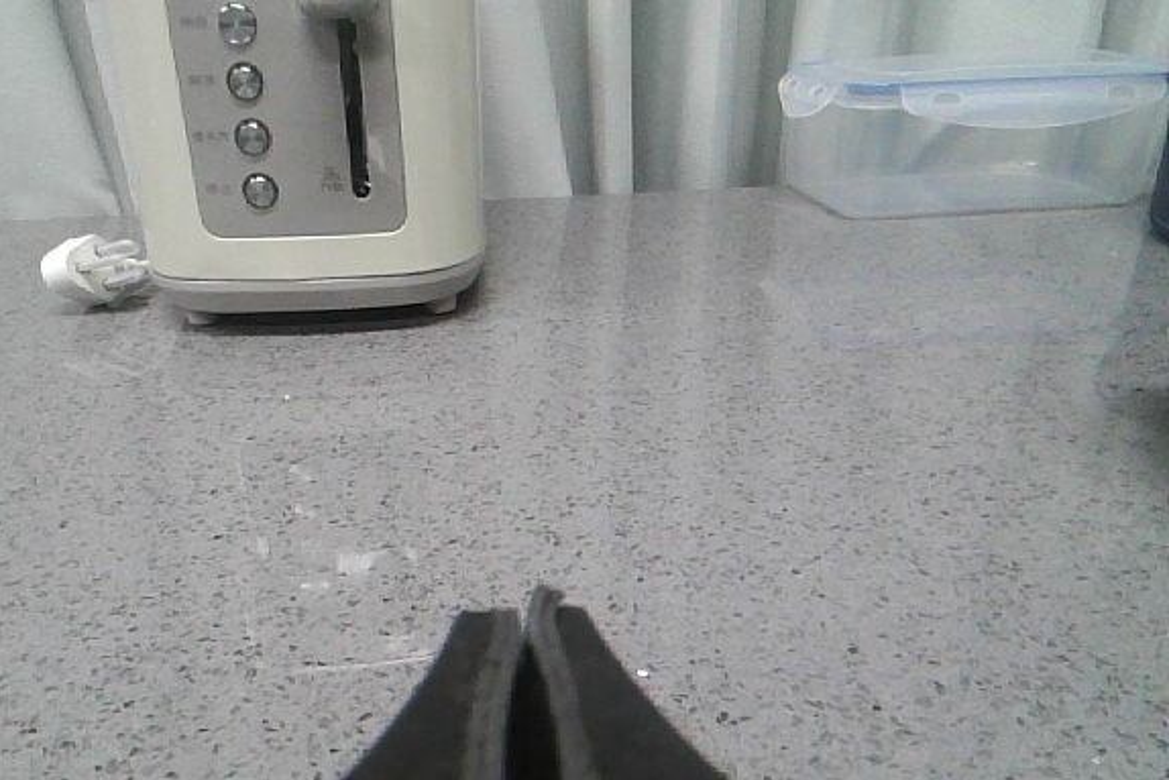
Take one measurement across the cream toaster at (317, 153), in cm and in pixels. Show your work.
Actual size ≈ 14.4 cm
Opposite edges: (127, 162), (479, 147)
Size in pixels = sqrt((479 - 127)^2 + (162 - 147)^2) = 352 px
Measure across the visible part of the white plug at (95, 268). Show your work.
Actual size ≈ 3.3 cm
Opposite edges: (95, 235), (95, 304)
Size in pixels = 304 - 235 = 69 px
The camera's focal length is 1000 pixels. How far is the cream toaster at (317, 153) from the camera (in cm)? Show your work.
Distance from the camera = focal length * actual size / size in pixels = 1000 * 14.4 / 352 = 40.9 cm
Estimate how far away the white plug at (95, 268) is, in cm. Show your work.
Distance from the camera = focal length * actual size / size in pixels = 1000 * 3.3 / 69 = 47.8 cm
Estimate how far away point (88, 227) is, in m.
0.629
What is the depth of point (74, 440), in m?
0.349
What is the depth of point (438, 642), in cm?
24.1
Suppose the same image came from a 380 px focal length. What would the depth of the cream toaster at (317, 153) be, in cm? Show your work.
Distance from the camera = focal length * actual size / size in pixels = 380 * 14.4 / 352 = 15.5 cm
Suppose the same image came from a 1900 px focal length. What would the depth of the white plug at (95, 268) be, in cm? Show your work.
Distance from the camera = focal length * actual size / size in pixels = 1900 * 3.3 / 69 = 90.9 cm
